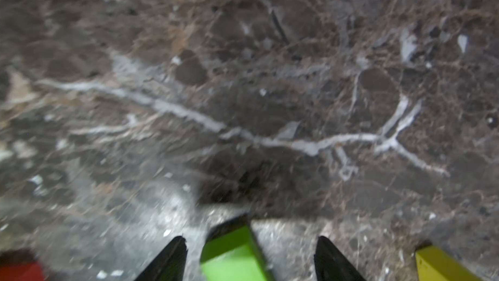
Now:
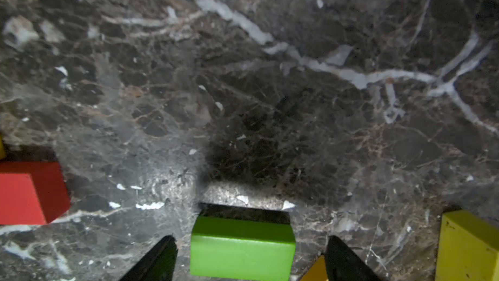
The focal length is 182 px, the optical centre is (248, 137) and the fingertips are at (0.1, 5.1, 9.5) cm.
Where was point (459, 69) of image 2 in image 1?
[397, 125]
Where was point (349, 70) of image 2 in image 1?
[300, 141]
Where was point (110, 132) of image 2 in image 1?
[86, 227]
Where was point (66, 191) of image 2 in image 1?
out of view
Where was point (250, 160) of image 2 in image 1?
[223, 231]
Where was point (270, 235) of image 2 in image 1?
out of view
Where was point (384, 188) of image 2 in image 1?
[355, 237]
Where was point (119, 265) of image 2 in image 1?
out of view
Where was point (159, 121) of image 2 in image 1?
[131, 211]
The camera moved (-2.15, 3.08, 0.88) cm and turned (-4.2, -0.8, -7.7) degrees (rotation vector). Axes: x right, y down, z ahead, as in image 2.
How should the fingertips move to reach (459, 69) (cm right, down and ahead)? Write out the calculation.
In image 1: (397, 125)
Lens distortion: small
Corrected for the turn = (397, 125) rotated by (4.2, 0.8, 7.7) degrees = (403, 132)
Disparity in y = 132 - 69 = 63 px
Pixels from centre = 132 - 137 = -5 px
Depth = (focal length * move down - pixels from centre * move ahead) / disparity = (182 * 3.08 - (-5) * 0.88) / 63 = (560.56 - (-4.4)) / 63 = 564.96 / 63 = 9.0 cm
Right of the camera: about 10.4 cm
Down from the camera: about -3.2 cm
Offset = (right, down, depth) - fingertips = (10.4, -3.2, 9.0) - (0.1, 5.1, 9.5) = (10.3, -8.3, -0.5) cm
Between the fingers? no
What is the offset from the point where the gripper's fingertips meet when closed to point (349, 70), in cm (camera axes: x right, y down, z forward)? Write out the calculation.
In image 1: (300, 141)
Lens distortion: small
Corrected for the turn = (300, 141) rotated by (4.2, 0.8, 7.7) degrees = (303, 135)
Disparity in y = 135 - 70 = 65 px
Pixels from centre = 135 - 137 = -2 px
Depth = (focal length * move down - pixels from centre * move ahead) / disparity = (182 * 3.08 - (-2) * 0.88) / 65 = (560.56 - (-1.76)) / 65 = 562.32 / 65 = 8.7 cm
Right of the camera: about 4.8 cm
Down from the camera: about -3.0 cm
Offset = (right, down, depth) - fingertips = (4.8, -3.0, 8.7) - (0.1, 5.1, 9.5) = (4.7, -8.1, -0.8) cm
Between the fingers? no
